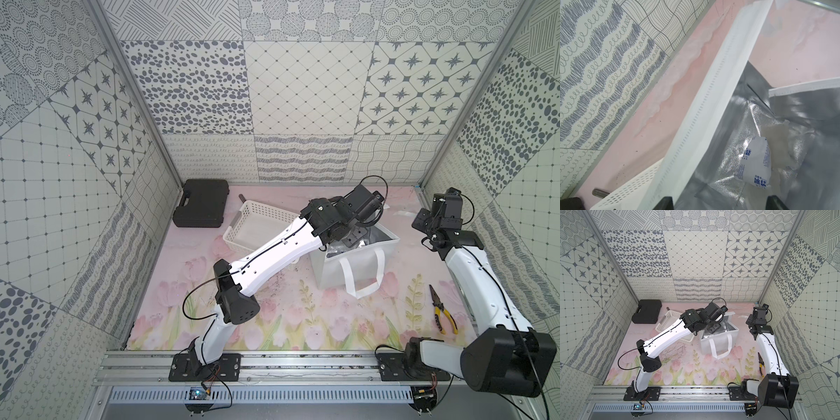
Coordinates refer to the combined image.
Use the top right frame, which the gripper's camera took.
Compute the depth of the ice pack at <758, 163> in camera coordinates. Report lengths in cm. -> Depth: 29.6 centimetres.
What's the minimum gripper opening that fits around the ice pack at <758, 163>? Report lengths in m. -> About 0.061 metres, judging by the image.
